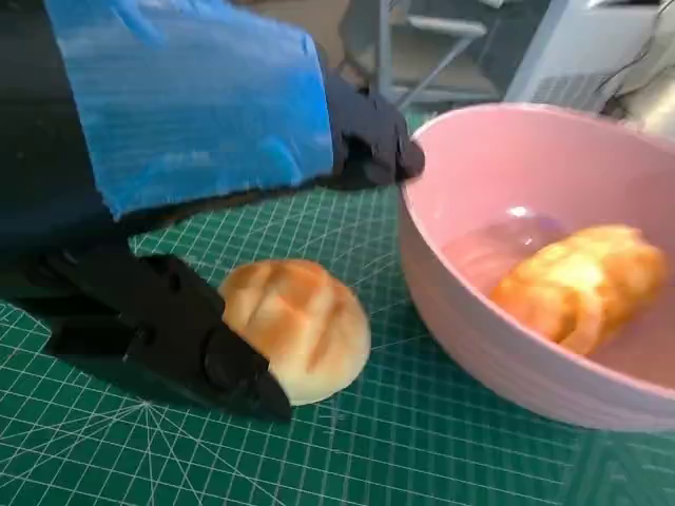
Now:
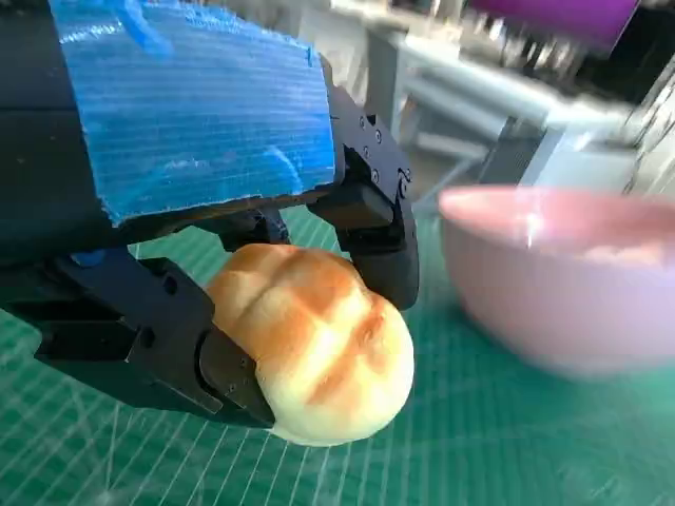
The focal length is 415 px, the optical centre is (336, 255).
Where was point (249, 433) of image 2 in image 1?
hidden
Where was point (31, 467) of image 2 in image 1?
[79, 385]
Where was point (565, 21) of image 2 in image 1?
out of view
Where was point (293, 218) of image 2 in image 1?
hidden
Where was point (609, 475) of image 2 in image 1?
hidden
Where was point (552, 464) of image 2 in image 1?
hidden
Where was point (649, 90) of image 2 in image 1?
out of view
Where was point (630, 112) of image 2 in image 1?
out of view
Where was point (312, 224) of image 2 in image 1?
hidden
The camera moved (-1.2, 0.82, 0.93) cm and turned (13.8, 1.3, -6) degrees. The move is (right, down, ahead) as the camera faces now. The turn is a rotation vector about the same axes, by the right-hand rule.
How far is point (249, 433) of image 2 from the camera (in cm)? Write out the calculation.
Match in image 1: hidden, so can't triangulate
Depth ≈ 18.9 cm
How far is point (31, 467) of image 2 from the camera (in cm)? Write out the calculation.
Match in image 1: (79, 385)
Lens distortion: small
With the camera's turn undone = (79, 385) rotated by (-13.8, -1.3, 6) degrees = (18, 476)
Shift in x = 18 − 31 = -13 px
Pixels from centre = 18 − 336 = -318 px
Depth = (focal length × move right − pixels from centre × move ahead) ÷ shift = (415 × (-1.2) − (-318) × 0.93) ÷ (-13) = (-498 − (-295.74)) ÷ (-13) = -202.26 ÷ (-13) = 15.6 cm
